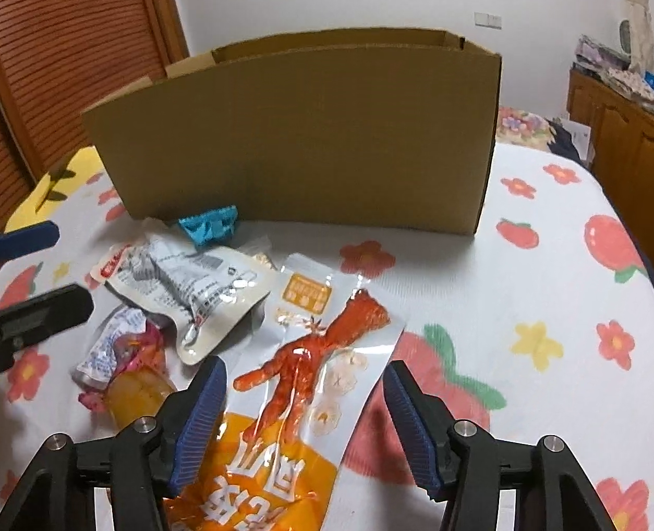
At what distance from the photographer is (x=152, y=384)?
0.384ft

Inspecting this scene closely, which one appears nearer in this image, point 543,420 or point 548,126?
point 543,420

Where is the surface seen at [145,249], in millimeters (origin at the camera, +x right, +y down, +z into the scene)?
(-135, -13, 213)

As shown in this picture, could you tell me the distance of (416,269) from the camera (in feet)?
0.61

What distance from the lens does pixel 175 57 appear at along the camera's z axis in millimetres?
969

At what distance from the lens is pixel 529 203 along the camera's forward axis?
0.23 m

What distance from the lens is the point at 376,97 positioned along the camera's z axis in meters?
0.15

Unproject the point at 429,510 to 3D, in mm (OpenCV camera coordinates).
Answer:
(43, 95, 94)

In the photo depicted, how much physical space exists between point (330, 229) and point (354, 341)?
95 millimetres

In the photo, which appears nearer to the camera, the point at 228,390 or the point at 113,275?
the point at 228,390

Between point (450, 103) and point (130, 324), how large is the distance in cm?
21.4

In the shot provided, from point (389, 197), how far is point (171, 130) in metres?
0.15

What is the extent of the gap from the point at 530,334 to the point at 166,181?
269 millimetres

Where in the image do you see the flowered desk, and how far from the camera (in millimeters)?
[547,268], 176 millimeters

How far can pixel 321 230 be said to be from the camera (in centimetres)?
22.2

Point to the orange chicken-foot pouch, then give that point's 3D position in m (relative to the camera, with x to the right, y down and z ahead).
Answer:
(291, 404), at (-0.014, 0.056, 0.120)

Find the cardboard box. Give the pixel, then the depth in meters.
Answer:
(308, 133), 0.175 meters

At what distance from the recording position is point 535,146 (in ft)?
2.94

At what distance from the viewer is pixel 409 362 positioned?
14.5cm

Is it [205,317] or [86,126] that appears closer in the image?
[205,317]
